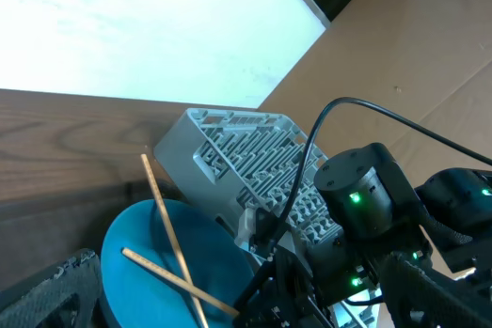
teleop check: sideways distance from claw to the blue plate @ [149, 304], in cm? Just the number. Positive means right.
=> -9.9
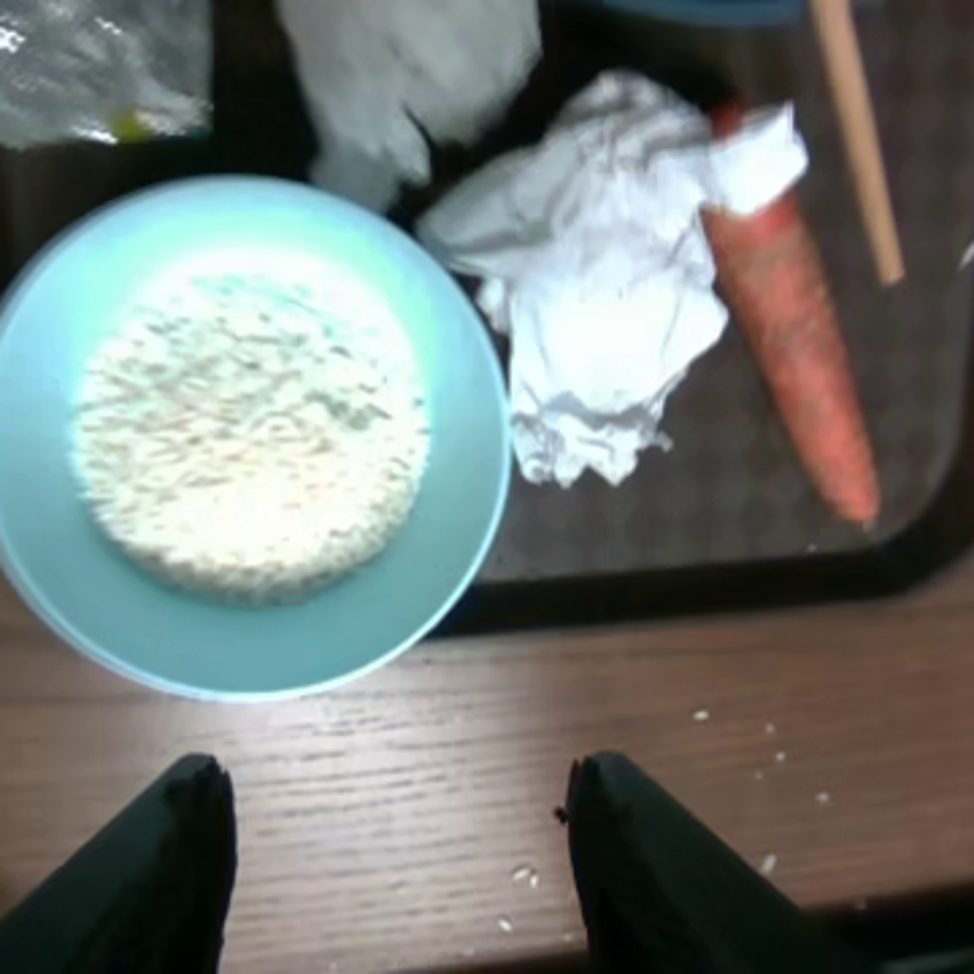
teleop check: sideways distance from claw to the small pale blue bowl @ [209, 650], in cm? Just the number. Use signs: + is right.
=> -4.5
